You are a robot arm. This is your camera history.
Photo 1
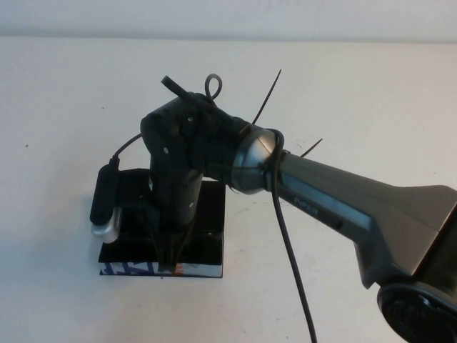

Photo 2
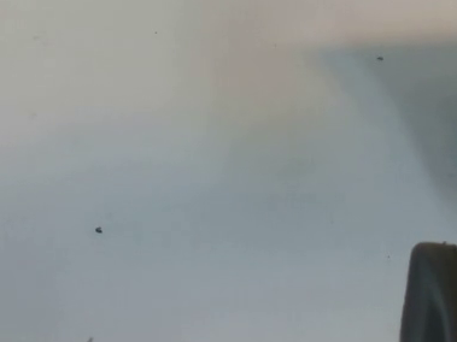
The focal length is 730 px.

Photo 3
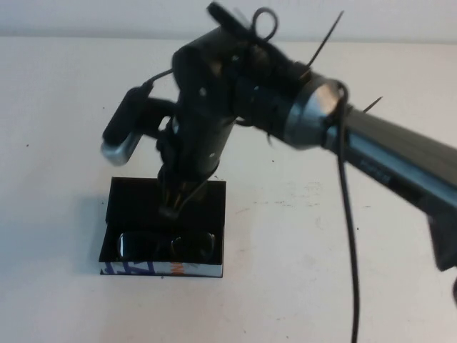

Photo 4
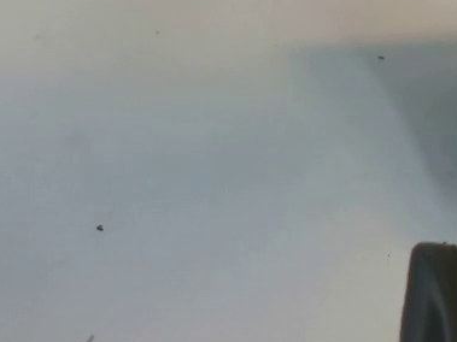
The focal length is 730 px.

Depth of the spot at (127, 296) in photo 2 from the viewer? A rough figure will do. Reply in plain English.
The distance from the camera to the spot at (127, 296) in photo 2 is 260 millimetres.
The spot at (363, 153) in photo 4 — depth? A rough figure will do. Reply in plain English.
Along the camera's viewing axis, the spot at (363, 153) in photo 4 is 315 millimetres out.
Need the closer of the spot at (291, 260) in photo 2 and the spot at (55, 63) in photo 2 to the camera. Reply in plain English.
Out of the spot at (291, 260) in photo 2 and the spot at (55, 63) in photo 2, closest to the camera is the spot at (291, 260) in photo 2.
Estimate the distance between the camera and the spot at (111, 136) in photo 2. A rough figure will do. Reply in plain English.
The depth of the spot at (111, 136) in photo 2 is 320 millimetres.
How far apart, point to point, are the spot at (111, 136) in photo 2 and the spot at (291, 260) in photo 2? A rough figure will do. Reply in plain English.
Straight-line distance, the spot at (111, 136) in photo 2 to the spot at (291, 260) in photo 2: 101 millimetres.
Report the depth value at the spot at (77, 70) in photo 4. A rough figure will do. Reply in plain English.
The range from the camera to the spot at (77, 70) in photo 4 is 355 millimetres.
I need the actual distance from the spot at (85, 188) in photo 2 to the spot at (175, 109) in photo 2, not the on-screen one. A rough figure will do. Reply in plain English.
From the spot at (85, 188) in photo 2 to the spot at (175, 109) in photo 2 it is 61 millimetres.
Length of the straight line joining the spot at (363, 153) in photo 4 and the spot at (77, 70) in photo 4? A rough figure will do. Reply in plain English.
The 3D distance between the spot at (363, 153) in photo 4 and the spot at (77, 70) in photo 4 comes to 143 millimetres.
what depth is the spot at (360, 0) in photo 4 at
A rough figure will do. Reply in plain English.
The spot at (360, 0) in photo 4 is at a depth of 403 millimetres.
